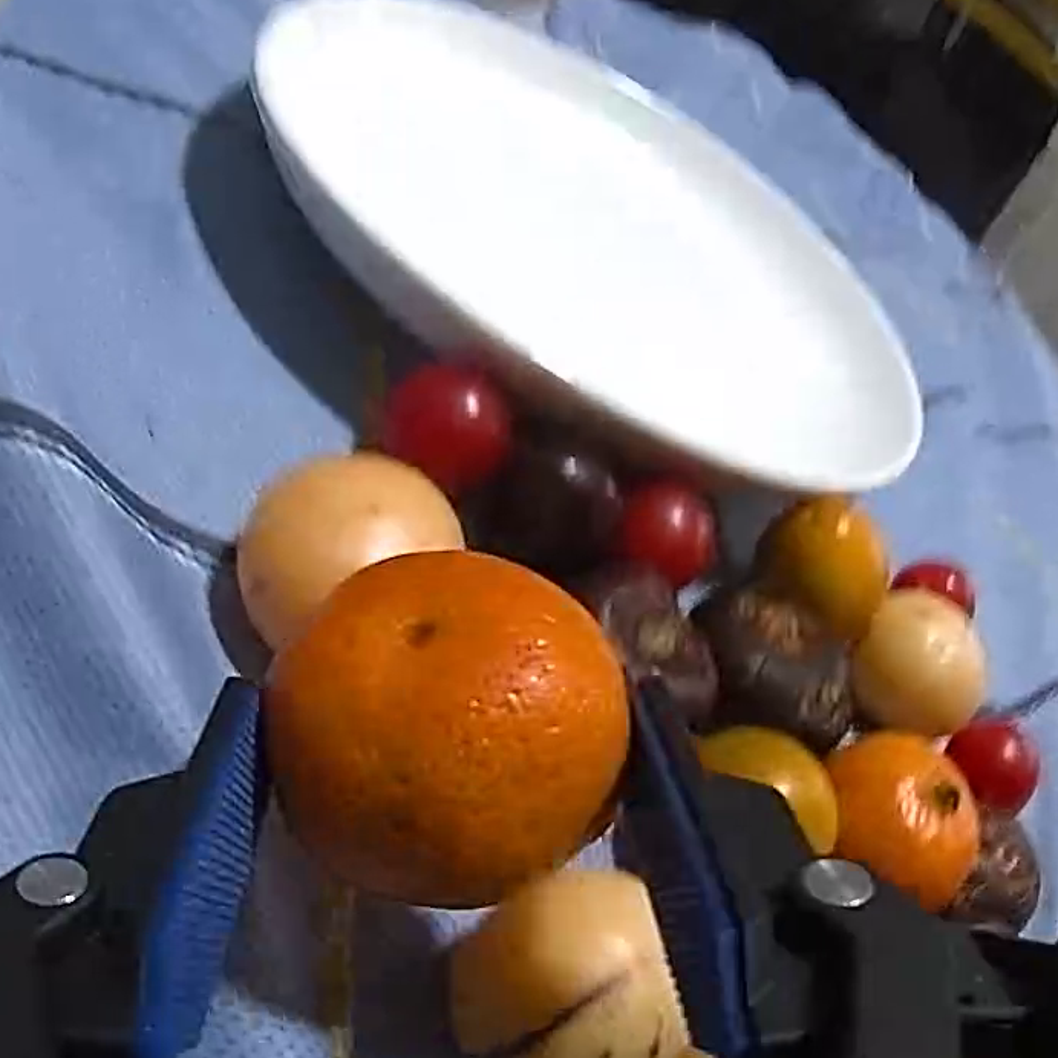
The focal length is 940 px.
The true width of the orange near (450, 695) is 44 mm.
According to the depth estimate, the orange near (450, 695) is 106 mm from the camera.
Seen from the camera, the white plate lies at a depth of 324 mm.
